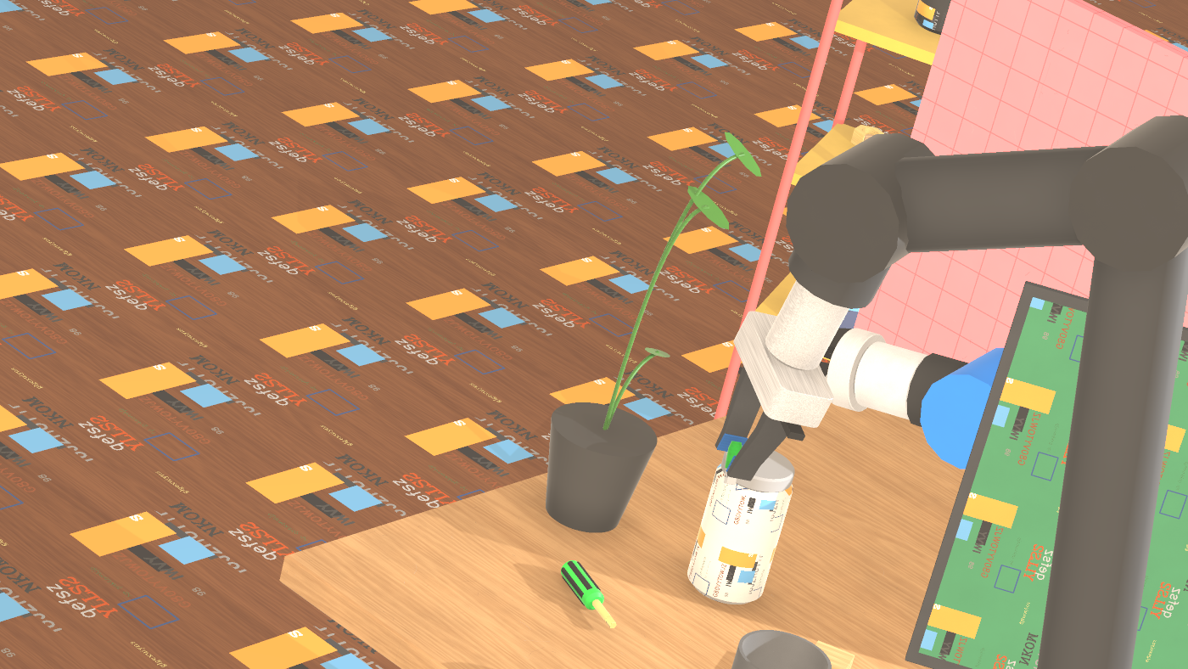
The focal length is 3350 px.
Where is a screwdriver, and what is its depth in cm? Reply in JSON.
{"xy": [585, 589], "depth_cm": 307.2}
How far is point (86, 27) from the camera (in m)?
5.99
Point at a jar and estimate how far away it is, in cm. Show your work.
Position in the image: (741, 532)
Edges: (703, 514), (779, 535)
Size in the image = √((779 − 703)² + (535 − 514)²) = 79 px
Actual size ≈ 7.3 cm
Distance from the camera = focal length × actual size / size in the image = 3350 × 7.3 / 79 = 309.6 cm
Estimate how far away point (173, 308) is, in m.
5.07
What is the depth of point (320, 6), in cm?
635.2
